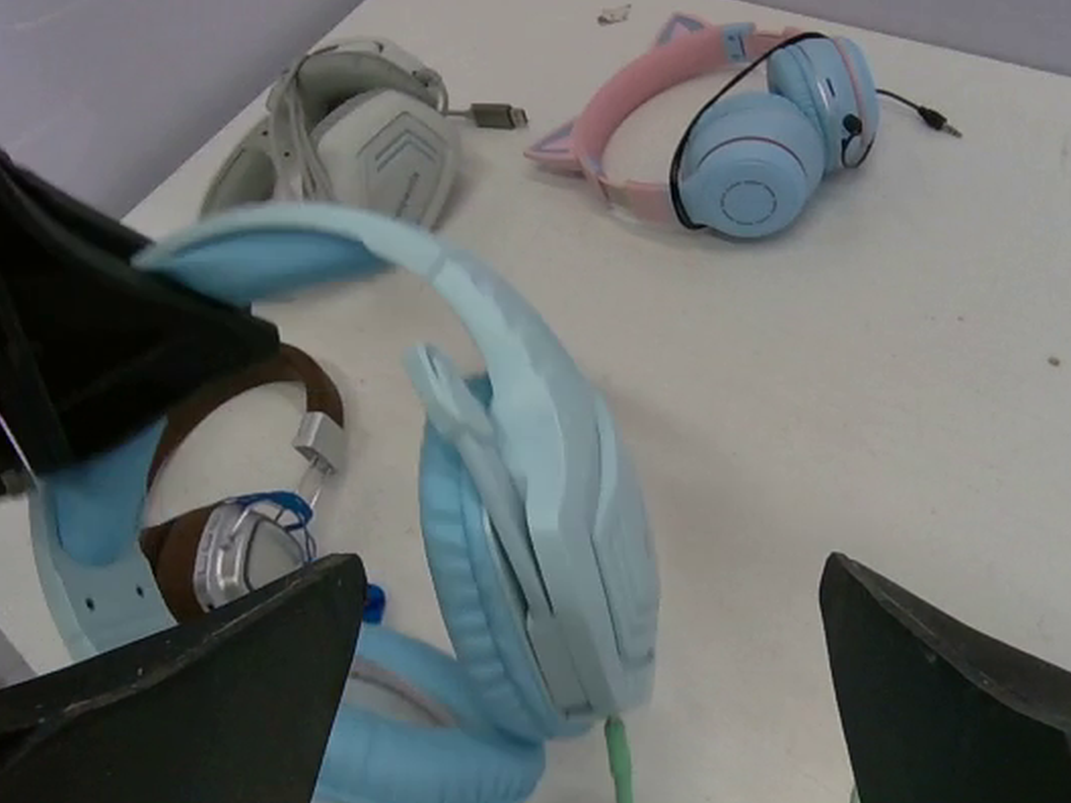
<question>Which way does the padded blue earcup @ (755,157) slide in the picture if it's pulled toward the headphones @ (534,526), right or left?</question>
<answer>left</answer>
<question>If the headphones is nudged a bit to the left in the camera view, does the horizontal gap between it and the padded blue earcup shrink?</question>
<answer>no</answer>
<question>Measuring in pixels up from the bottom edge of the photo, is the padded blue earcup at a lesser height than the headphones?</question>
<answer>no</answer>
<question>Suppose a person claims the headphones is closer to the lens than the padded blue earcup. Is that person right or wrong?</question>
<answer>right</answer>
